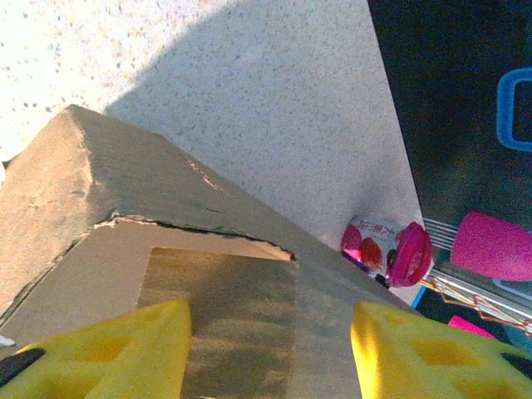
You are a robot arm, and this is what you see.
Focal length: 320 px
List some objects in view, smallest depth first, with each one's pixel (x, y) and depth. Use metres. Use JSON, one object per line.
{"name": "blue plastic frame", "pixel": [508, 82], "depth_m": 0.380}
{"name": "pink lid plastic jar", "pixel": [399, 253], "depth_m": 0.439}

